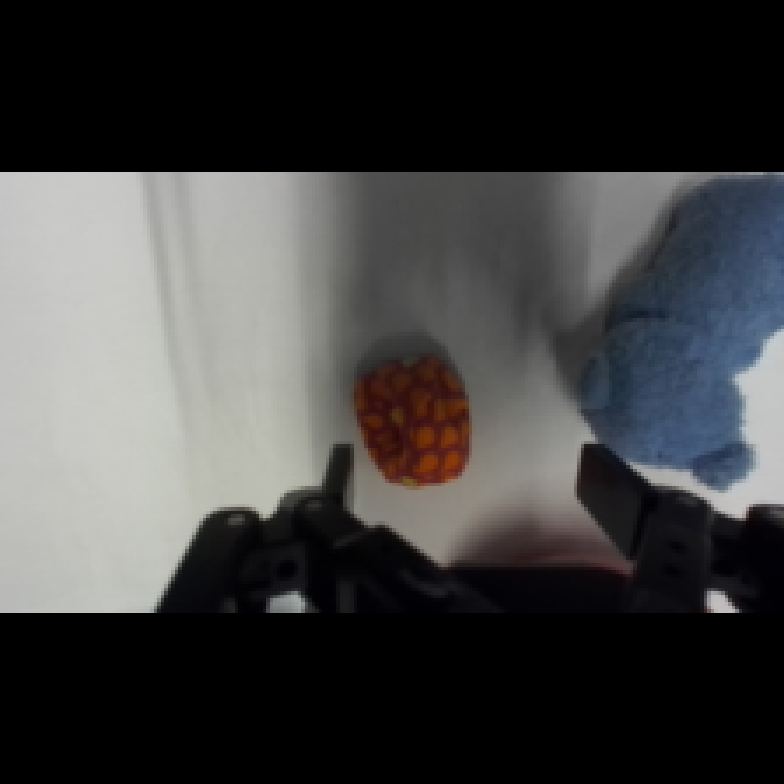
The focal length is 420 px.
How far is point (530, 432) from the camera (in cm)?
26.2
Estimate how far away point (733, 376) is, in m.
0.206
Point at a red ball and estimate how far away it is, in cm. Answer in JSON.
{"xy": [418, 421], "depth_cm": 20.6}
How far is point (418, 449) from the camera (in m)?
0.207
